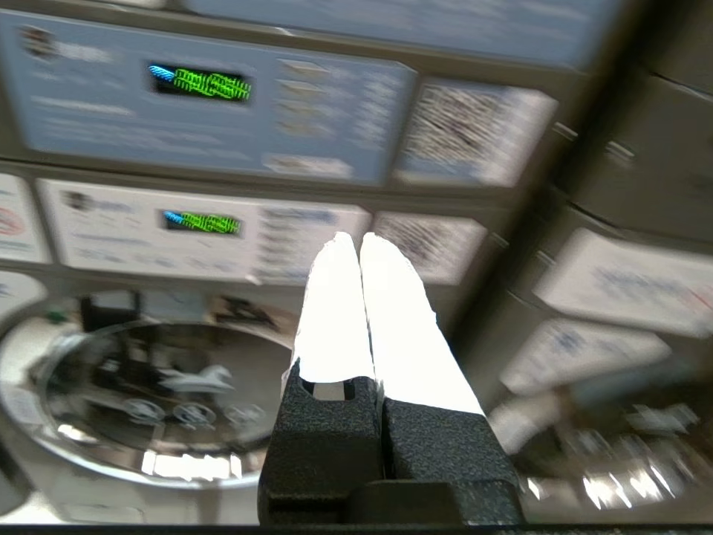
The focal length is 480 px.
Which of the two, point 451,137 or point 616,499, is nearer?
point 451,137

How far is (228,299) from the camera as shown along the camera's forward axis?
1.723ft

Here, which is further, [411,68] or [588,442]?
[588,442]

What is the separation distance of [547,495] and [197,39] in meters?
0.983

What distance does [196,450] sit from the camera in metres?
0.811

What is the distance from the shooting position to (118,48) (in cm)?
31.5

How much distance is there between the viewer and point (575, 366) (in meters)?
0.650

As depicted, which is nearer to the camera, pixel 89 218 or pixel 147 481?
pixel 89 218

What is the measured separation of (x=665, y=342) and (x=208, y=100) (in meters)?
0.584

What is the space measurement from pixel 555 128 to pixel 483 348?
323mm

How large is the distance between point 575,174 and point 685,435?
0.617 meters

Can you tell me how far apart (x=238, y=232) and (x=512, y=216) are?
0.897 feet

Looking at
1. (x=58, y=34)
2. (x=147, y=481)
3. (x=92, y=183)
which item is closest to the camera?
(x=58, y=34)

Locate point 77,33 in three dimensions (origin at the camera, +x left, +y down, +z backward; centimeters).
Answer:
(18.5, -15.5, -30.6)

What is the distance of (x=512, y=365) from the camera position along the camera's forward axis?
65.4 cm

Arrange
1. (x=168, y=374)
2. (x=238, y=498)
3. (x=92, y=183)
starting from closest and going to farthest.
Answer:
(x=92, y=183)
(x=168, y=374)
(x=238, y=498)

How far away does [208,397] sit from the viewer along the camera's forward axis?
2.282 feet

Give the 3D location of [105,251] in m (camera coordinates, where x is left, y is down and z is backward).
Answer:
(0.243, -0.016, -0.450)

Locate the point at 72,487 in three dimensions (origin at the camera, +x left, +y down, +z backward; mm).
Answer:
(545, 422, -881)

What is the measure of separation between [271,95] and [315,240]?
155 millimetres

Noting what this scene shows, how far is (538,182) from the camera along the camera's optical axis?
48.4 centimetres

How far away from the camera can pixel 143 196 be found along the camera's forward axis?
407mm

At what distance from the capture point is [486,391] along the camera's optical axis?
707 mm
